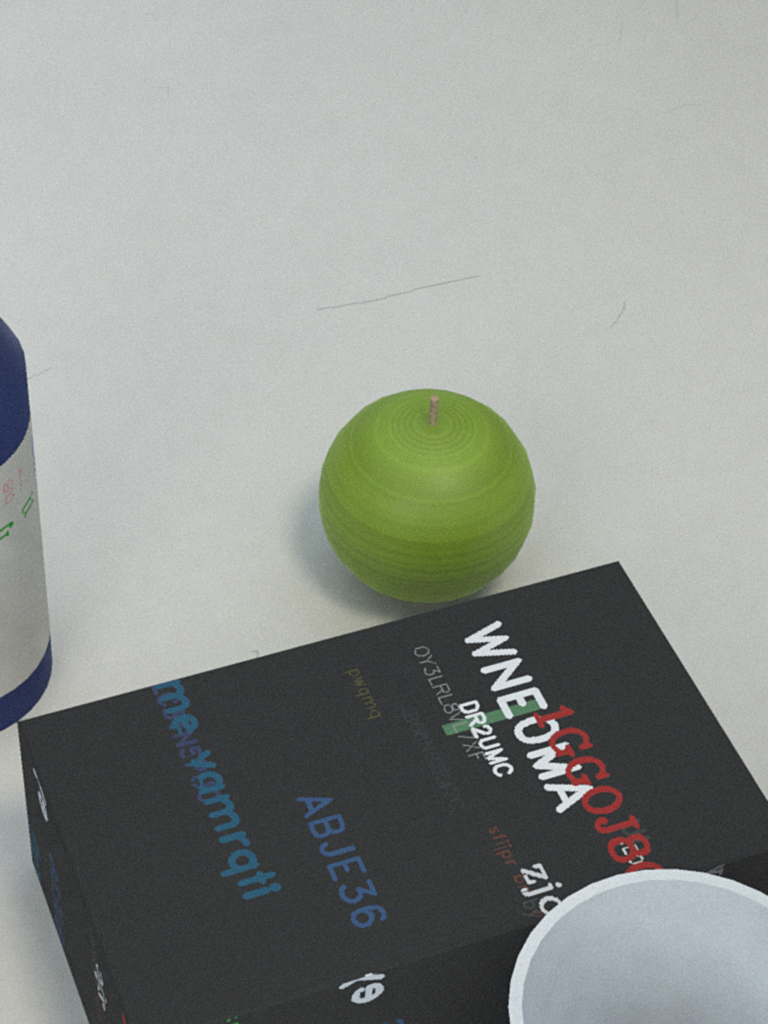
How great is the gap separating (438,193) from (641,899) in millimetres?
373

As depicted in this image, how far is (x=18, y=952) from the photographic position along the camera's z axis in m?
0.63

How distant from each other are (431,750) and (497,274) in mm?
276

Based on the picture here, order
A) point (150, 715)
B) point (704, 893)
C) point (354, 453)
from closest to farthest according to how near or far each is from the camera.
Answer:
1. point (704, 893)
2. point (150, 715)
3. point (354, 453)

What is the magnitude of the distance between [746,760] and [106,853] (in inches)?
8.14

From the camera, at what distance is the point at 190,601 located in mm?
721

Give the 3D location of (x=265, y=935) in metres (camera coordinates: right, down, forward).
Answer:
(-0.028, 0.102, 0.562)

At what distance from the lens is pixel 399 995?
22.38 inches

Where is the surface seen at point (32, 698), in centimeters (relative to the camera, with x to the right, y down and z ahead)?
(-10.3, 5.5, 68.6)

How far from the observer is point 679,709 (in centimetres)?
61.7

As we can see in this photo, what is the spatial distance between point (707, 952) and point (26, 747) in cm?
17.9

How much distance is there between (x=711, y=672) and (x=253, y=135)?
0.984 feet

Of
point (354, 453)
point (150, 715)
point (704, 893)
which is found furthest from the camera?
point (354, 453)

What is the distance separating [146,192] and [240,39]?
104 mm

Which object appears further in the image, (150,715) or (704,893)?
(150,715)

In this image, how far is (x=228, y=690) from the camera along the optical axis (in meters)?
0.61

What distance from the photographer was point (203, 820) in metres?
0.58

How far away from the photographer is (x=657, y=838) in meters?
0.59

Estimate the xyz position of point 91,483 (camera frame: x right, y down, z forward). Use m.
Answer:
(-0.094, -0.009, 0.754)

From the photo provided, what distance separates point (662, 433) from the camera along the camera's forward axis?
0.78 metres

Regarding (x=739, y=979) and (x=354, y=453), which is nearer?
(x=739, y=979)

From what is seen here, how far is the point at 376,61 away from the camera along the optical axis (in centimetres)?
92.3
